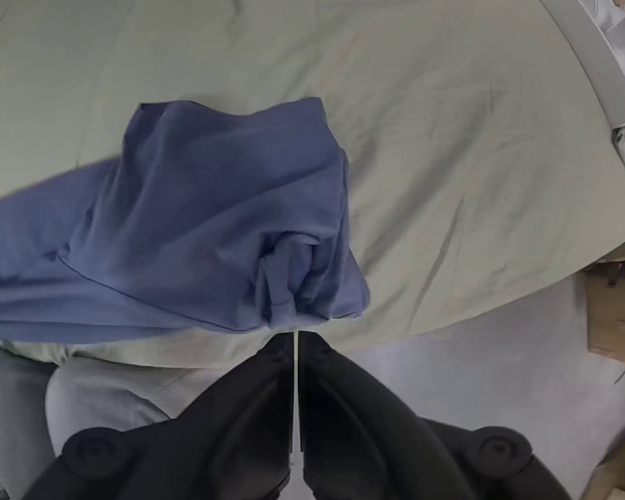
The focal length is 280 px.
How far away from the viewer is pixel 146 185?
0.17 metres

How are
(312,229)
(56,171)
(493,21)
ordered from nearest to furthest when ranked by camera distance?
(312,229), (56,171), (493,21)

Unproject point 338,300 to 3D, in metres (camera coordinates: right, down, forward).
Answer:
(0.016, 0.031, 0.172)

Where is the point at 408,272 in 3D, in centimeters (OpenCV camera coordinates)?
(7.4, 1.8, 21.0)

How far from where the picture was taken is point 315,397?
3.37 inches

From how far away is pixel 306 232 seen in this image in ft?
0.50

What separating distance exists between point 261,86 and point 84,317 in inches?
9.64

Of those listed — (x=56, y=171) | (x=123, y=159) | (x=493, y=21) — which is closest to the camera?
(x=123, y=159)

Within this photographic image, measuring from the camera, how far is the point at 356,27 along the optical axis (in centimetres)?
21.3

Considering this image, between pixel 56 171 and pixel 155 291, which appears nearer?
pixel 155 291

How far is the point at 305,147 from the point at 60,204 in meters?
0.22

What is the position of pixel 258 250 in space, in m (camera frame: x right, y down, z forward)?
(-0.030, 0.000, 0.153)

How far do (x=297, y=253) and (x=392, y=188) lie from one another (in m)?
0.10

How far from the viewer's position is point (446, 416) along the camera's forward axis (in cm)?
67.2

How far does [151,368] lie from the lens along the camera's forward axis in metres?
0.23

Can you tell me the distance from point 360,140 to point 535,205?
0.598 feet

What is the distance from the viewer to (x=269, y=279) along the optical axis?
5.87 inches

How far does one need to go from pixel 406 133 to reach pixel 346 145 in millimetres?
53

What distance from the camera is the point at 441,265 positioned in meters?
0.21

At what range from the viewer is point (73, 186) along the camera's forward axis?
0.607 feet

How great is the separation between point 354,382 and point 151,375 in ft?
0.76

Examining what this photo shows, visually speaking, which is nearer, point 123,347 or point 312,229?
point 312,229

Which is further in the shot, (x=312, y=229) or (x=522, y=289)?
(x=522, y=289)
